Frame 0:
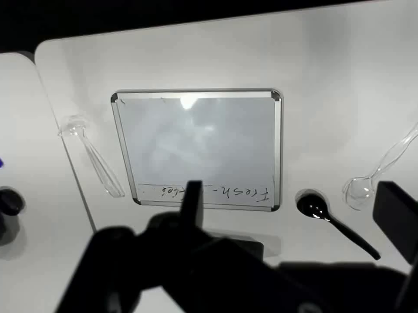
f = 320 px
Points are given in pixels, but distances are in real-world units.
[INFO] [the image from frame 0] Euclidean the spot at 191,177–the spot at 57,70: 363 mm
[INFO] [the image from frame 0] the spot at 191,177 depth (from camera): 733 mm
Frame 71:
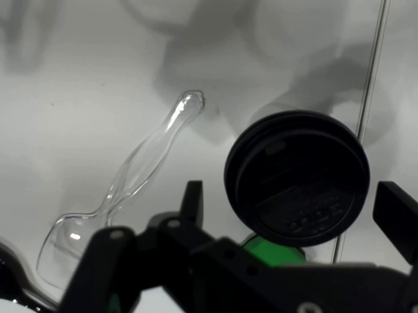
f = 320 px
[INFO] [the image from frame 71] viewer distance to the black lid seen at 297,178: 160 mm
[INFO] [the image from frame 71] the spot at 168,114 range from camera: 265 mm
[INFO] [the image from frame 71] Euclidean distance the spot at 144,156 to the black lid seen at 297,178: 156 mm
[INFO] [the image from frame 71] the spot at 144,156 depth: 280 mm
